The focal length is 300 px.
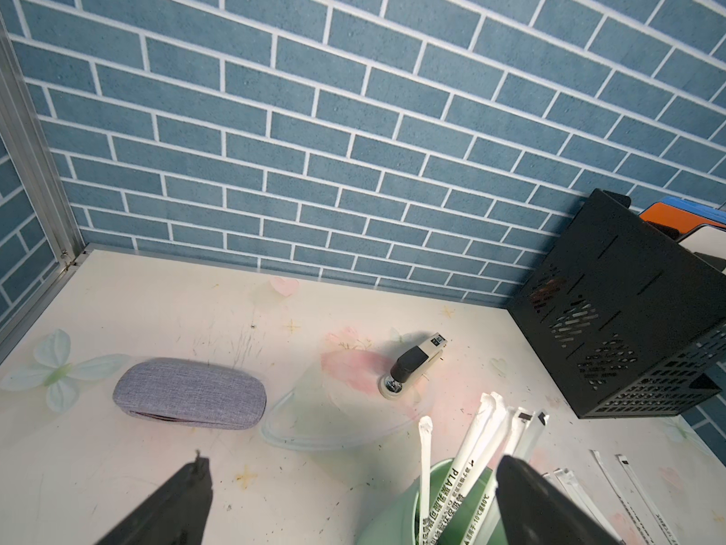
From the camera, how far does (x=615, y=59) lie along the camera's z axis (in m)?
0.460

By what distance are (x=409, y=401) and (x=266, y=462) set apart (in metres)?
0.213

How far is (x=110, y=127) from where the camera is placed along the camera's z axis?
422 millimetres

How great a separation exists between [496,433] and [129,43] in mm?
541

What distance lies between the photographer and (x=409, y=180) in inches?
20.76

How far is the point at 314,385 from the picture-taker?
0.420m

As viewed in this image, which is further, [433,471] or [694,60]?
[694,60]

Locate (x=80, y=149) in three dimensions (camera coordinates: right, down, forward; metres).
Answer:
(-0.404, -0.164, 0.431)

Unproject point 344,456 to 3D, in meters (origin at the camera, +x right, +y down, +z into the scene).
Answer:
(-0.023, 0.212, 0.362)

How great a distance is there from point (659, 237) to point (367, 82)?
0.460 m

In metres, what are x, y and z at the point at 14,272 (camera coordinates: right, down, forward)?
(-0.488, -0.001, 0.409)

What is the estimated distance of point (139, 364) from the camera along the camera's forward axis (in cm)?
34.6

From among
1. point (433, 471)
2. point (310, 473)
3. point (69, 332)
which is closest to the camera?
point (433, 471)

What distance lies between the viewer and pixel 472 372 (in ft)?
1.732

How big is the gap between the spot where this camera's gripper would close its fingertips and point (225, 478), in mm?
300

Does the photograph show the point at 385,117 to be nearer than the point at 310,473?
No

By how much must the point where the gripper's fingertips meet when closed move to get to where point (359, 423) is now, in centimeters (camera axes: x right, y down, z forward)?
(-0.2, 13.4, 30.7)

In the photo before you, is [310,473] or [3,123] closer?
[310,473]

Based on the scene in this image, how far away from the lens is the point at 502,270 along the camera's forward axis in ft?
2.222

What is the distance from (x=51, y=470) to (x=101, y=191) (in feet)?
1.217

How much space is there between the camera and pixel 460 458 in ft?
0.660

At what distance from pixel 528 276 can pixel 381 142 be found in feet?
1.488

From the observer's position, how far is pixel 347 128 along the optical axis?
465 millimetres

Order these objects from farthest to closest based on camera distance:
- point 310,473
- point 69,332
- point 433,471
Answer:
point 69,332
point 310,473
point 433,471

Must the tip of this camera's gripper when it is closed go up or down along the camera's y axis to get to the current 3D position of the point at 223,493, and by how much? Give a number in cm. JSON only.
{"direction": "down", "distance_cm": 15.8}

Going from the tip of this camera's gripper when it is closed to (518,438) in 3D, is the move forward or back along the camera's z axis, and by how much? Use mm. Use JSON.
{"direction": "forward", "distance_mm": 94}

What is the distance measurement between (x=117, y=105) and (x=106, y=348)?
0.301 meters
